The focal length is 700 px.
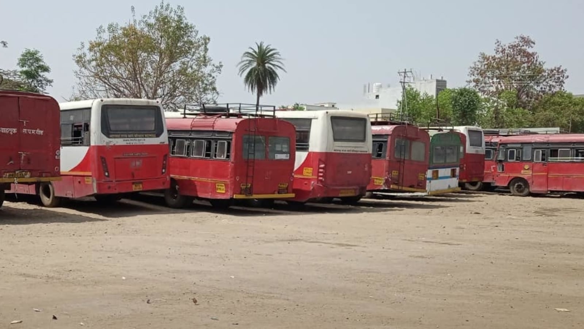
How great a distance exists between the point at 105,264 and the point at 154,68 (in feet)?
93.5

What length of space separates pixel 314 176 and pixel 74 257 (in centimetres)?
992

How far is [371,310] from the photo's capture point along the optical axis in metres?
7.39

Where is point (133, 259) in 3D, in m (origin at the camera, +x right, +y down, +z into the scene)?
(-2.29, 1.37, 10.11)

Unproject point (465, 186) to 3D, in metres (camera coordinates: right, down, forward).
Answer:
(8.17, 1.04, 32.88)

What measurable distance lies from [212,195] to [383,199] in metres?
9.24

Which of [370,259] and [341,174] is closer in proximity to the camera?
[370,259]

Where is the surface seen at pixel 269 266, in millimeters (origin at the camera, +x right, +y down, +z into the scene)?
(-321, 1433, 9836)

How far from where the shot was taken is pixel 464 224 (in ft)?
53.7

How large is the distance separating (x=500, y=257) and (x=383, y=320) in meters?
4.93

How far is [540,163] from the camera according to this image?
29.1 metres

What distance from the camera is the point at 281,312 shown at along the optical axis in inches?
283

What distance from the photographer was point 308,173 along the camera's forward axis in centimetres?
1945

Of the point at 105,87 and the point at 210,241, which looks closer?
the point at 210,241

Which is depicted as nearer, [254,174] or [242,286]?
[242,286]

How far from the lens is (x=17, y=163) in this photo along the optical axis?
15.2m

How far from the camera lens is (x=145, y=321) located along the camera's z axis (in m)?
6.66

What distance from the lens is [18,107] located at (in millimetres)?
15172

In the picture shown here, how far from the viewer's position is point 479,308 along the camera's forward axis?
7590 millimetres

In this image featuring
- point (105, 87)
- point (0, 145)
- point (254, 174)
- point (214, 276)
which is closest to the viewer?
point (214, 276)

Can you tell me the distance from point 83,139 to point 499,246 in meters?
10.1

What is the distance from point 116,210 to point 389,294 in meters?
11.7

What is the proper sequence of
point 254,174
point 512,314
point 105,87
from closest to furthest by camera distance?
1. point 512,314
2. point 254,174
3. point 105,87
